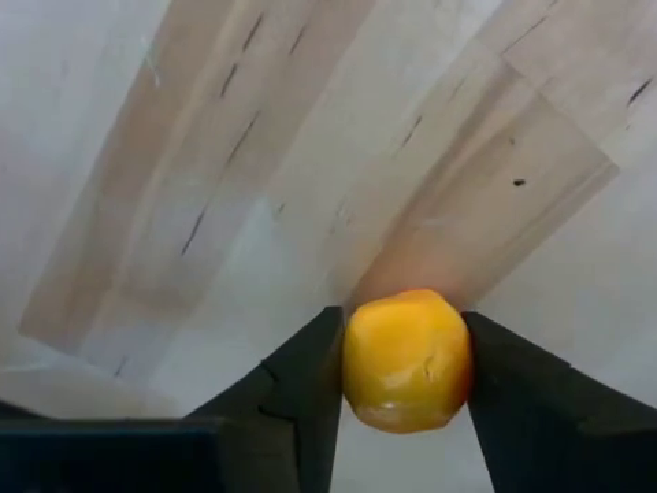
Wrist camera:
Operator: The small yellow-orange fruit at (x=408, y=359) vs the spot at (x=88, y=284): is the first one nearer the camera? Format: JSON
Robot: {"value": true}
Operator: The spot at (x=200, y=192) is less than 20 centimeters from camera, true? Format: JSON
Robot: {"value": true}
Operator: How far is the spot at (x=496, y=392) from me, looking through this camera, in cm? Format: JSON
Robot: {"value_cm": 7.9}
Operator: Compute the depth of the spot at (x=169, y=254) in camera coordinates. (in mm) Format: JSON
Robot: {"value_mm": 107}
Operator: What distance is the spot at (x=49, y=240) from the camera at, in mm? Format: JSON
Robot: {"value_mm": 106}
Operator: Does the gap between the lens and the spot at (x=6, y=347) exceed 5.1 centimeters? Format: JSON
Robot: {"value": true}
